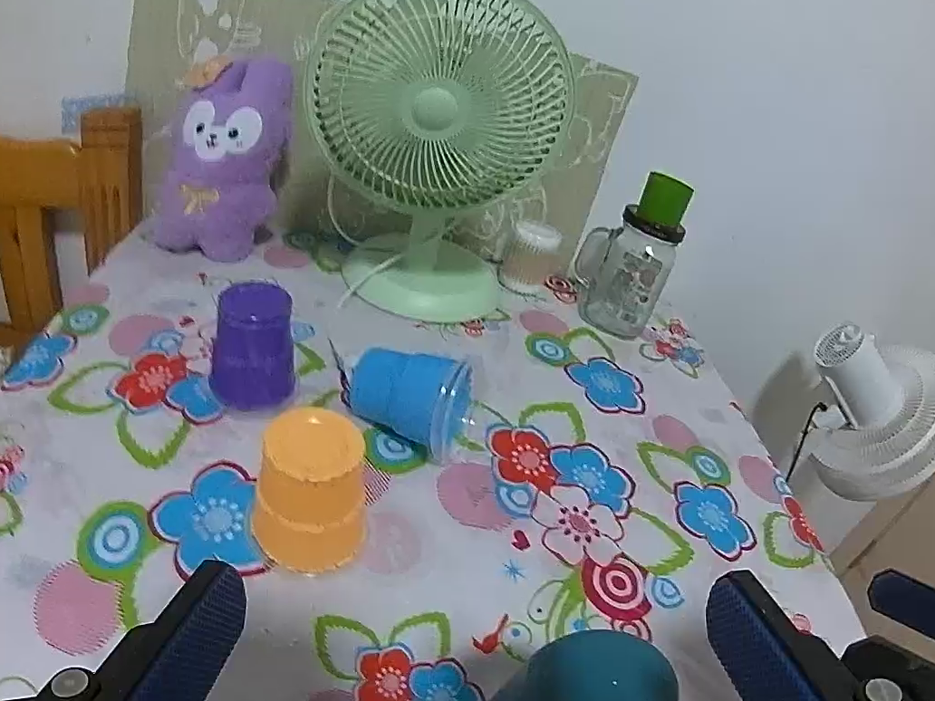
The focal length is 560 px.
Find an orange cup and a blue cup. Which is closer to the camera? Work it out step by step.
Orange cup: at (310, 490), depth ≈ 26.3 cm
Blue cup: at (409, 399), depth ≈ 37.3 cm
Compare the depths: 26.3 < 37.3
Closer: orange cup
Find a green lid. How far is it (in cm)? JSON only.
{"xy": [667, 199], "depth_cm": 53.6}
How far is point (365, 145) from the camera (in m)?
0.41
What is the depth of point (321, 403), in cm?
41.8
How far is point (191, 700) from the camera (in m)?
0.08
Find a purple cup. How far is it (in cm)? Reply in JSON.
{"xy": [254, 347], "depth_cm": 35.8}
